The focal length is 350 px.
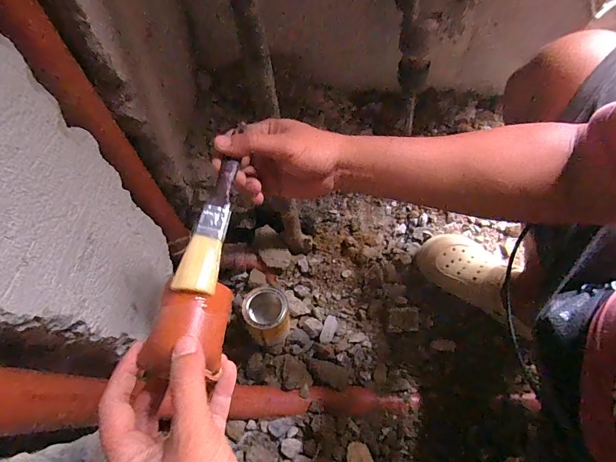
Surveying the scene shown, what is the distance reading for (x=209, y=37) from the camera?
628 mm

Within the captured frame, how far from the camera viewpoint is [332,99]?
744 mm

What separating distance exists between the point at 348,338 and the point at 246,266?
26.1cm

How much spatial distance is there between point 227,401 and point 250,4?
602 millimetres

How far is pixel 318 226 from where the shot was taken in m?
0.77

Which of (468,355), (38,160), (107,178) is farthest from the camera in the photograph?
(468,355)

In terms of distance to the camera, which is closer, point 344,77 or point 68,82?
point 68,82

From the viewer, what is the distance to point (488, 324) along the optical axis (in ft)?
2.28

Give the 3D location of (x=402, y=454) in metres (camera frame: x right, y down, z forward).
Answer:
(0.162, 0.381, 0.603)

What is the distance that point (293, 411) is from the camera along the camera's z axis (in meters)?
0.63

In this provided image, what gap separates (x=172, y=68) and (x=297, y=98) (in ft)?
0.81

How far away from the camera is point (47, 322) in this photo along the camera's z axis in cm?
31.3

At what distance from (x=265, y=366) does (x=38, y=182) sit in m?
0.52

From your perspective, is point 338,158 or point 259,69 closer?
point 338,158

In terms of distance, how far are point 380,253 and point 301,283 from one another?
18.7 centimetres

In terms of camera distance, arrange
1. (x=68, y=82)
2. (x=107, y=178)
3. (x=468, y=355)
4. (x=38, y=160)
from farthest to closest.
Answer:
(x=468, y=355) → (x=107, y=178) → (x=68, y=82) → (x=38, y=160)

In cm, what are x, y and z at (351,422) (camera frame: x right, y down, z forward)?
(7.6, 33.8, 62.2)

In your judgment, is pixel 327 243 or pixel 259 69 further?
pixel 327 243

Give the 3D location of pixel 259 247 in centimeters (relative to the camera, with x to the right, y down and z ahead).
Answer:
(-10.5, 3.5, 77.1)

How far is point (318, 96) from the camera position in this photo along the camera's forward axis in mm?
740

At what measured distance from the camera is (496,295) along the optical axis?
0.67m

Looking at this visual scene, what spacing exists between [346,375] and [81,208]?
20.64 inches

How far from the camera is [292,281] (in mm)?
778
